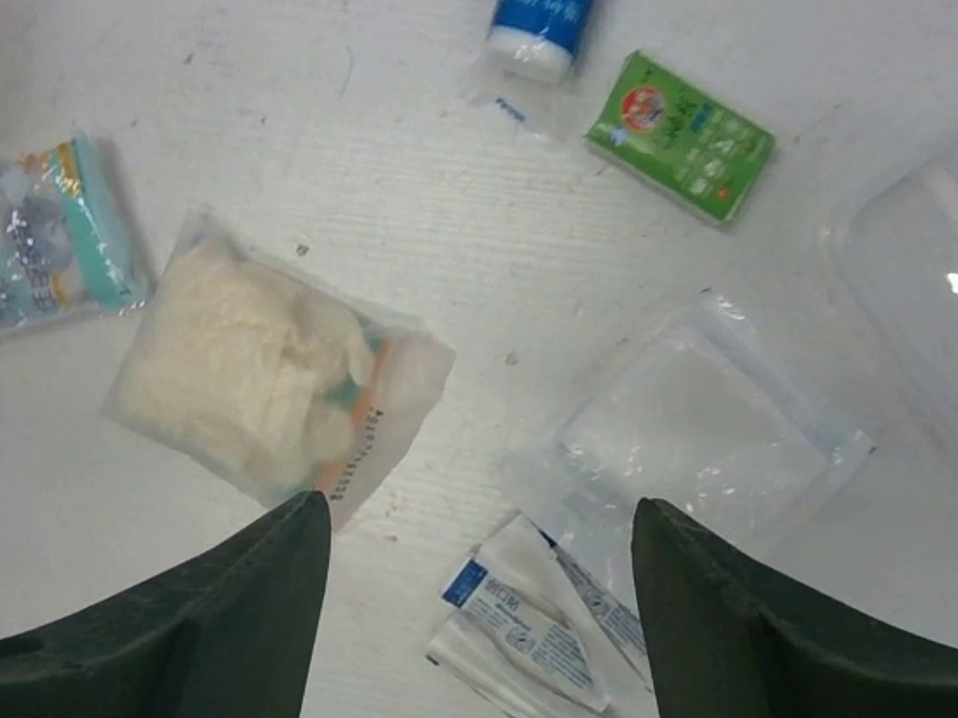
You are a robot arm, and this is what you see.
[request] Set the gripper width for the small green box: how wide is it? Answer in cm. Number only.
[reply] 3.3
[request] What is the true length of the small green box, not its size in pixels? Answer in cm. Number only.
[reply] 5.7
